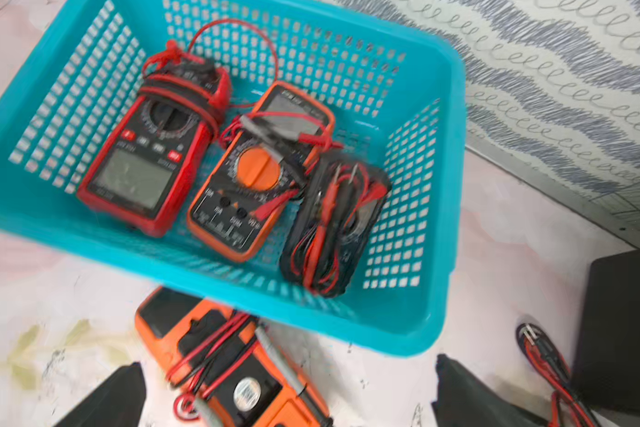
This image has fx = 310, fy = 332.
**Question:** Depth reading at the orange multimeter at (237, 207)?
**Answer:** 29.2 cm

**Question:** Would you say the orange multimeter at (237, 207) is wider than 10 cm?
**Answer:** nope

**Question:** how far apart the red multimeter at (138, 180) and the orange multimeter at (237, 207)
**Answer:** 9.1 cm

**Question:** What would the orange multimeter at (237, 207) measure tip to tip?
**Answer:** 17.3 cm

